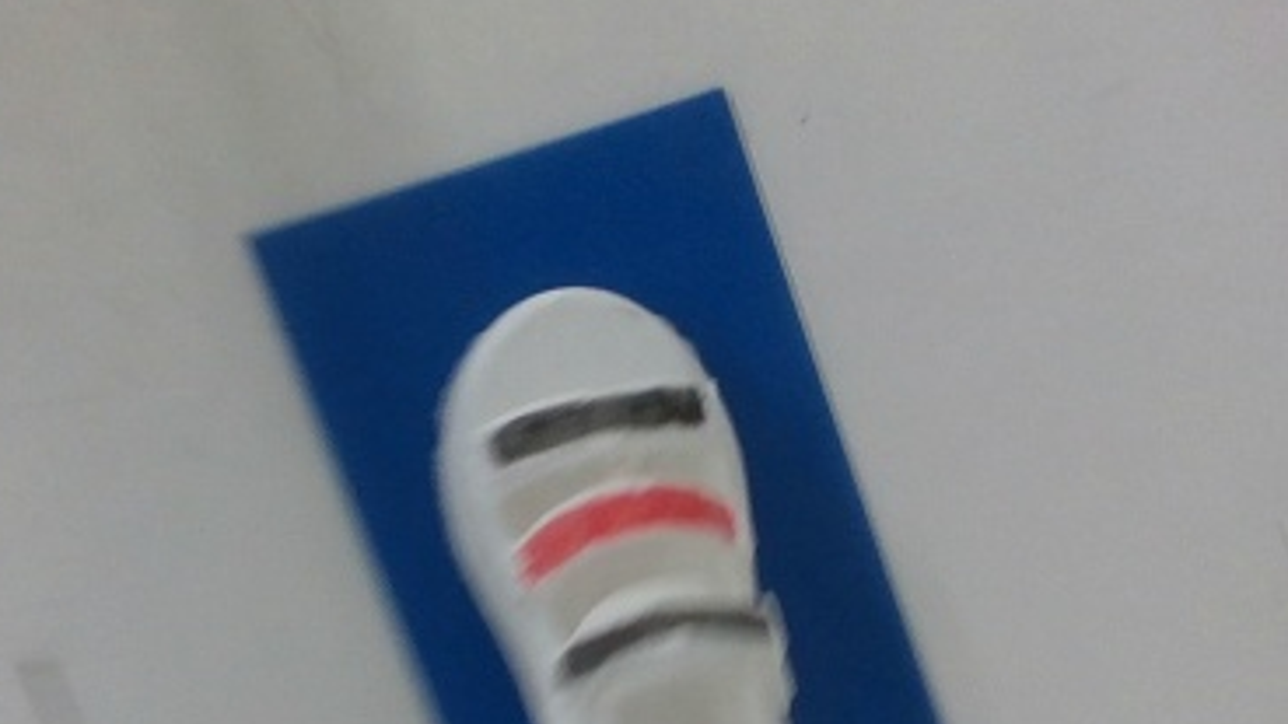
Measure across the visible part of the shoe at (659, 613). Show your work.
Actual span ≈ 4.8 cm
Endpoints: (512, 662), (758, 581)
Apparent span = sqrt((758 - 512)^2 + (662 - 581)^2) = 259 px
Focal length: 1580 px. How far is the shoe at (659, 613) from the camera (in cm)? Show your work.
Distance from the camera = focal length * actual span / apparent span = 1580 * 4.8 / 259 = 29.3 cm
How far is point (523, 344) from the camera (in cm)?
30.2
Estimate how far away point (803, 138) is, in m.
0.32
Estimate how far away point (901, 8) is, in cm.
31.6
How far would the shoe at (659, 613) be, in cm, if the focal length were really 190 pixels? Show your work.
Distance from the camera = focal length * actual span / apparent span = 190 * 4.8 / 259 = 3.5 cm
